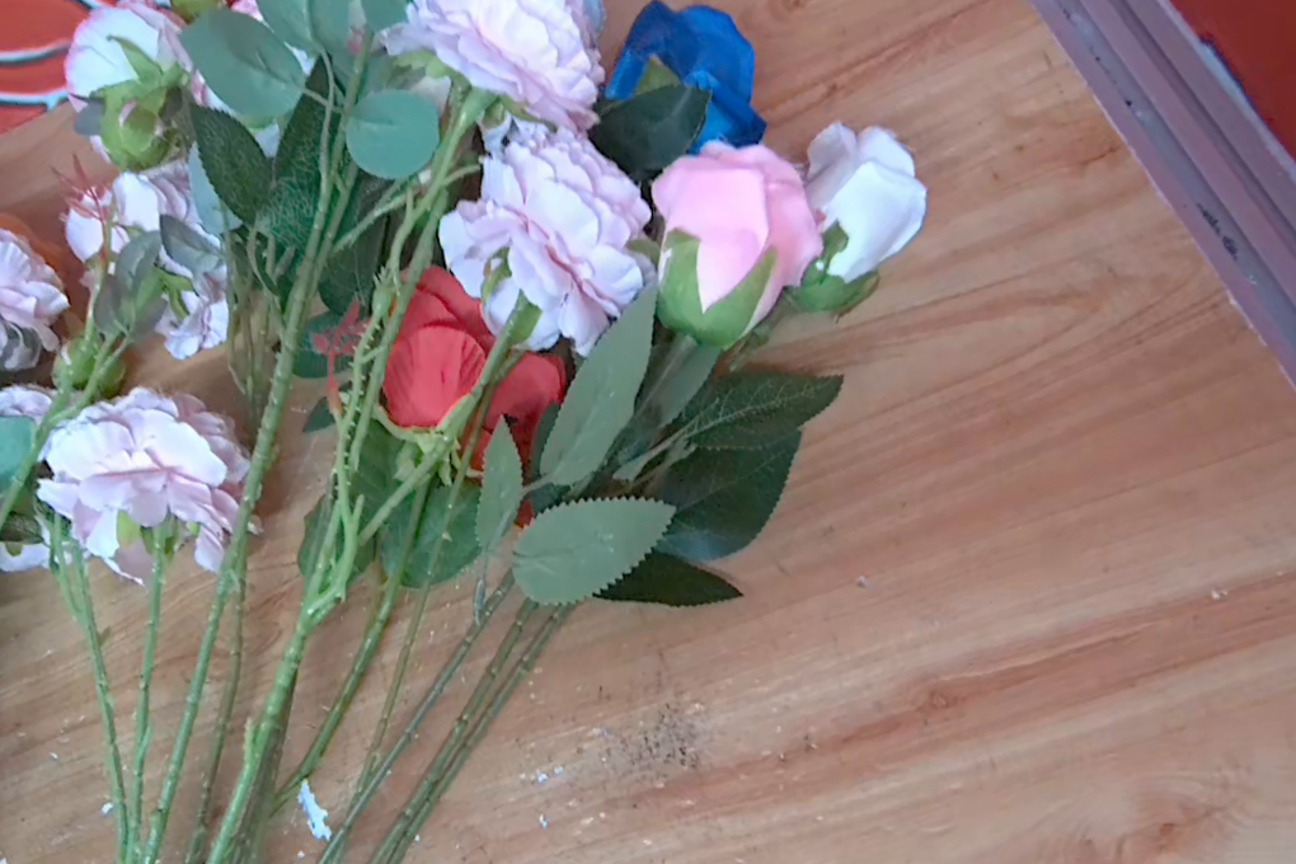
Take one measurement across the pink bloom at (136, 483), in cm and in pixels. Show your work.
Real size ~ 6.8 cm
Endpoints: (50, 470), (240, 500)
Size in pixels = sqrt((240 - 50)**2 + (500 - 470)**2) = 192 px
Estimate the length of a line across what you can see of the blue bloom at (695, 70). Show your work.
Real size ~ 5.3 cm
Endpoints: (627, 33), (750, 100)
Size in pixels = sqrt((750 - 627)**2 + (100 - 33)**2) = 140 px
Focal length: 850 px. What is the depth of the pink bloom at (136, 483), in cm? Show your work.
Distance = focal length * real size / size in pixels = 850 * 6.8 / 192 = 30.1 cm
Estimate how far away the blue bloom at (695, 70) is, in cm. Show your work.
Distance = focal length * real size / size in pixels = 850 * 5.3 / 140 = 32.2 cm
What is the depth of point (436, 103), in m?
0.329
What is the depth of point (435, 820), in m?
0.311
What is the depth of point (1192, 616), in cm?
27.2
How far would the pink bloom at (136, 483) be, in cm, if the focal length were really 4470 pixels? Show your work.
Distance = focal length * real size / size in pixels = 4470 * 6.8 / 192 = 158.3 cm
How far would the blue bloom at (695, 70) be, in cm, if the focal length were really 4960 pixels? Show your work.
Distance = focal length * real size / size in pixels = 4960 * 5.3 / 140 = 187.8 cm
